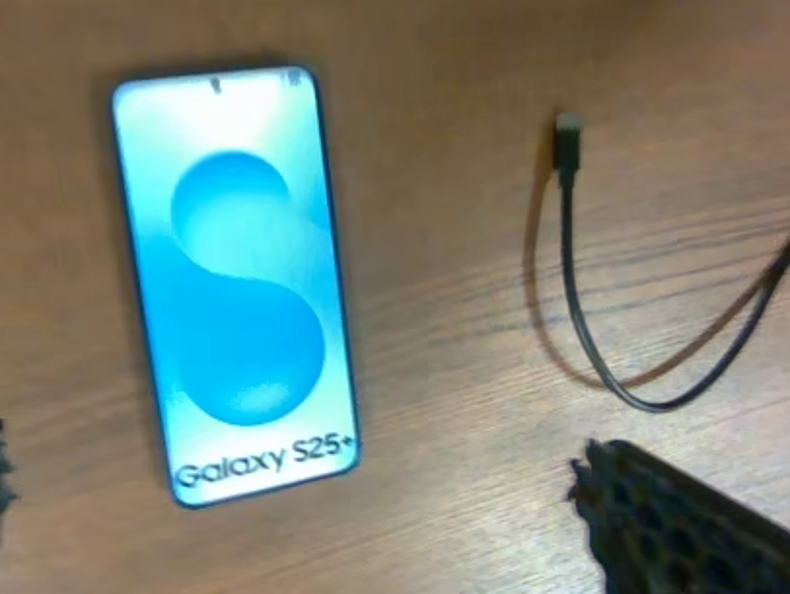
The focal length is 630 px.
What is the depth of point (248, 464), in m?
0.24
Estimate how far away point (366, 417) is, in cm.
25.9
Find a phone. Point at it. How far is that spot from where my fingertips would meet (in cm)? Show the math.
Where the fingertips would meet: at (298, 468), depth: about 9.5 cm
Phone: at (218, 133), depth: about 22.5 cm
Forward = object depth - fingertip depth = 22.5 - 9.5 = 13.0 cm
Right of the fingertips: about -3.0 cm
Down from the fingertips: about -7.3 cm
Total distance = sqrt(forward^2 + right^2 + down^2) = sqrt(13.0^2 + (-3.0)^2 + (-7.3)^2) = 15.2 cm
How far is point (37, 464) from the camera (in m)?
0.23
